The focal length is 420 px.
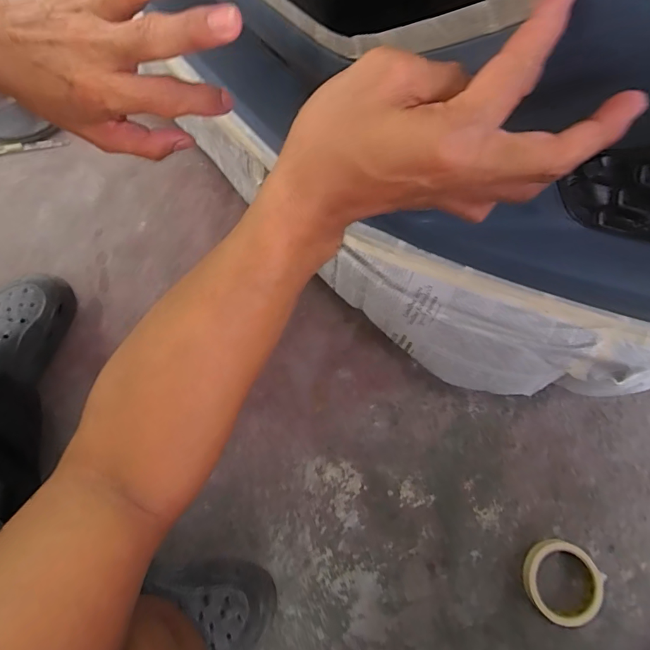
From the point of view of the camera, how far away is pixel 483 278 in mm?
456

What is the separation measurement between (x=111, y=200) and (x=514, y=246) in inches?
24.34

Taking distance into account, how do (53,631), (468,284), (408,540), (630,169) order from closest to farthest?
(53,631) → (630,169) → (468,284) → (408,540)

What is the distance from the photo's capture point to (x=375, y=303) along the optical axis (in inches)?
20.54

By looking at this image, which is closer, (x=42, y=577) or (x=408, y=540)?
(x=42, y=577)

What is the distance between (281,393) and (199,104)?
0.432 metres

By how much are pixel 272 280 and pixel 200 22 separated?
131 millimetres

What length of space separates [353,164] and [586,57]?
0.436 feet

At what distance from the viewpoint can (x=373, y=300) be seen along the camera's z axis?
0.519 m

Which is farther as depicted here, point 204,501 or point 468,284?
point 204,501

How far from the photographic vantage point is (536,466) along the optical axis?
0.597 m

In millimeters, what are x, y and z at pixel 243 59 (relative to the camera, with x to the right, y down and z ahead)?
(-101, -330, 520)

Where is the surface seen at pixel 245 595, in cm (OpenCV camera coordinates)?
(-9.5, 32.1, 49.7)

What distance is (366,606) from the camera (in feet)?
1.827

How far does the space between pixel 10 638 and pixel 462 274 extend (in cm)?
44.1

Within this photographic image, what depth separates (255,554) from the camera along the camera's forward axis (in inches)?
22.09

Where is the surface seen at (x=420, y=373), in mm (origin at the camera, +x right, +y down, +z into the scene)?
(143, 72, 626)

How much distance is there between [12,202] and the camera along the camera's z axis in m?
0.683

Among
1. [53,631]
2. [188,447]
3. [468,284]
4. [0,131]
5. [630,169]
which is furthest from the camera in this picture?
[0,131]

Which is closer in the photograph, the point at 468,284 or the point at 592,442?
the point at 468,284

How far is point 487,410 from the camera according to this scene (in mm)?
616

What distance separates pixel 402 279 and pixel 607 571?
1.601 ft

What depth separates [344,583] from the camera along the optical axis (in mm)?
555
